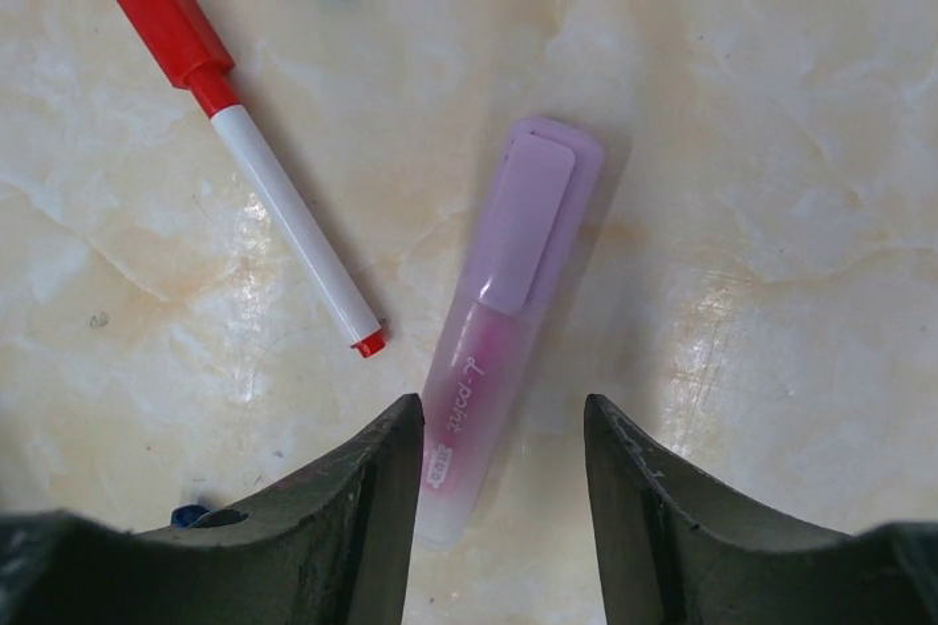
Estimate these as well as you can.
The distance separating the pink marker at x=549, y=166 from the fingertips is 0.060 meters.
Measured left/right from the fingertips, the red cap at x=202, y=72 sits 0.074 meters to the left.
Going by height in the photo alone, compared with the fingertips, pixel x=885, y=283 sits higher.
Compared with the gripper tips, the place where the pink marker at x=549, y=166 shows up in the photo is higher.
